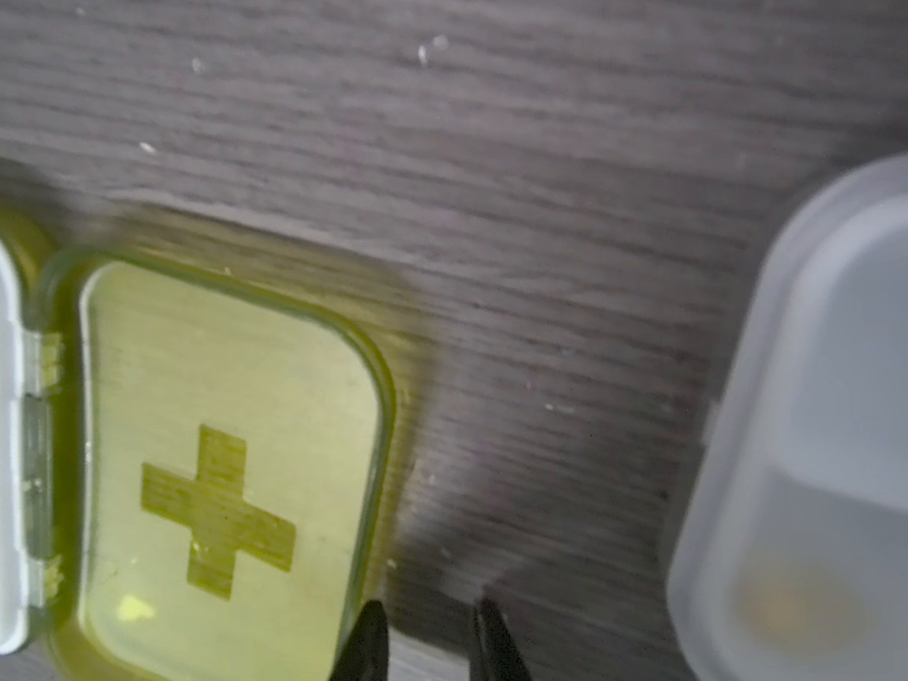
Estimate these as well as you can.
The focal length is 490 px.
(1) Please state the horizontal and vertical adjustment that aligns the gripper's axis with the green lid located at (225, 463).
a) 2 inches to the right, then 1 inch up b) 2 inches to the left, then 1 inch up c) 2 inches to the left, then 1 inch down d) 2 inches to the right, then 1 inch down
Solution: b
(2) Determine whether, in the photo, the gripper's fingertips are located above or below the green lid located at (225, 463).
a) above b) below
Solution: b
